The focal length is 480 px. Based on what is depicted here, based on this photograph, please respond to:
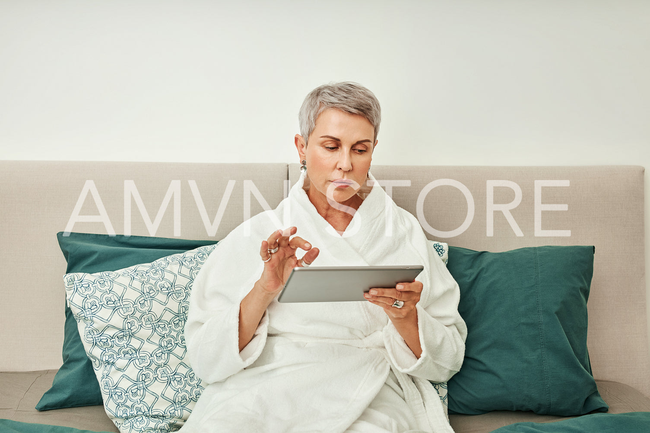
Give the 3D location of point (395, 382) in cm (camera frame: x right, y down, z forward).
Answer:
(21, 48, 138)

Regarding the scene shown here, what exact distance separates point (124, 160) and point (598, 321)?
1905 mm

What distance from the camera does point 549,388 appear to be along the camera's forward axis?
55.7 inches

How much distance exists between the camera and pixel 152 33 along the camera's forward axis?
6.31ft

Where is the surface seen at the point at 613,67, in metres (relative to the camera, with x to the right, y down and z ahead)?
(1.18, -0.61, 1.96)

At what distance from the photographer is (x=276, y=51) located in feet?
6.40

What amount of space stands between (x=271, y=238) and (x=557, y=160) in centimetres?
141

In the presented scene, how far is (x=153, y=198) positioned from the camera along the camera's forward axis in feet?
5.70

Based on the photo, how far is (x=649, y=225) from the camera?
194 centimetres

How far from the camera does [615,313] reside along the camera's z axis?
1.74 m

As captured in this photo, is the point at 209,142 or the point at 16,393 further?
the point at 209,142

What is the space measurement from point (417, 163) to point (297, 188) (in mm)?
689

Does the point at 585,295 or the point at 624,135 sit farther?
the point at 624,135

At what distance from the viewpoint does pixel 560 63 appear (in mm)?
1960

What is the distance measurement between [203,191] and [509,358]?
1181 mm

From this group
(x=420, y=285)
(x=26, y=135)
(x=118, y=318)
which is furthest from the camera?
(x=26, y=135)

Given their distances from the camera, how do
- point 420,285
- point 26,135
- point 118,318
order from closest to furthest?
point 420,285 < point 118,318 < point 26,135

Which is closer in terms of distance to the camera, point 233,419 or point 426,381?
point 233,419

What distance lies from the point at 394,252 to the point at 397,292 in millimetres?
354

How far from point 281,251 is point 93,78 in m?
1.28

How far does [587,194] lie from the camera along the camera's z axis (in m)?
1.78

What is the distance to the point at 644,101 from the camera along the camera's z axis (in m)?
1.96

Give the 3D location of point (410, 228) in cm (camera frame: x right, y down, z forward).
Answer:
(28, 4, 153)
